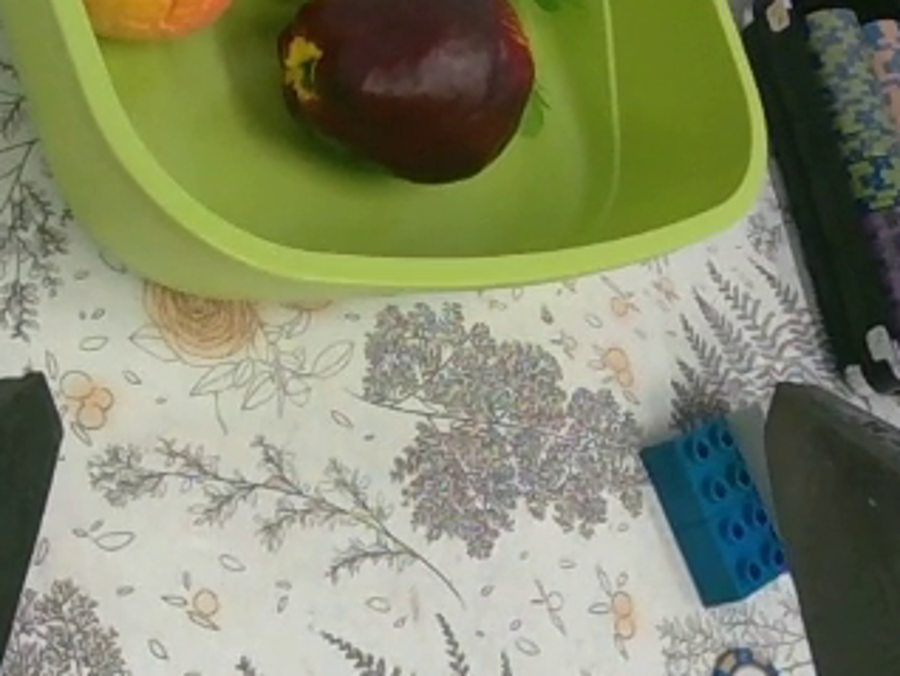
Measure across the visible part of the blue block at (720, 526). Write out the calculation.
Real size ≈ 6.1 cm
Endpoints: (682, 436), (749, 592)
Size in the image = √((749 - 682)² + (592 - 436)²) = 170 px
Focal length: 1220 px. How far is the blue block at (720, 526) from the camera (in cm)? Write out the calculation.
Distance = focal length × real size / size in the image = 1220 × 6.1 / 170 = 43.8 cm
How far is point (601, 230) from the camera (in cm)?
46.4
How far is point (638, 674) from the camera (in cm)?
42.7
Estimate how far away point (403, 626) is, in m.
0.379
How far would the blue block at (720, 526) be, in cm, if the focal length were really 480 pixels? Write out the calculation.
Distance = focal length × real size / size in the image = 480 × 6.1 / 170 = 17.2 cm
